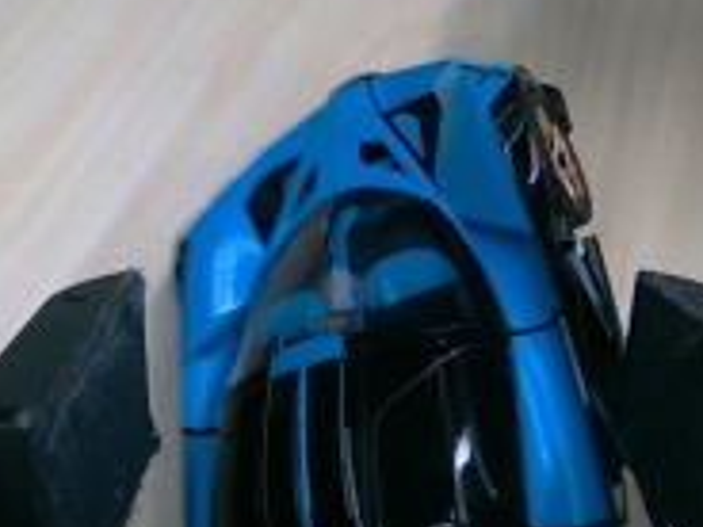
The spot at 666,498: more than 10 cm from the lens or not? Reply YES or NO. NO
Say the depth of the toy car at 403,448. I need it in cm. 8.6 cm
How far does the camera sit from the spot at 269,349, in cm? 9.8 cm
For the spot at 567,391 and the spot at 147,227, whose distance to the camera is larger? the spot at 147,227
